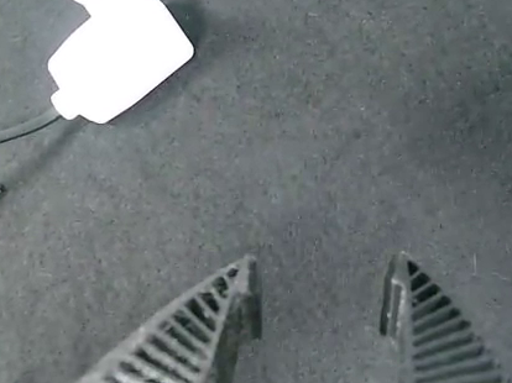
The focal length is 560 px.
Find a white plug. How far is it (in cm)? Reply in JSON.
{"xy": [130, 45], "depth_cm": 20.3}
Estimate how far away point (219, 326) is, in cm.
10.7
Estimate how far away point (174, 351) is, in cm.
9.9
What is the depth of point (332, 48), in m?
0.197
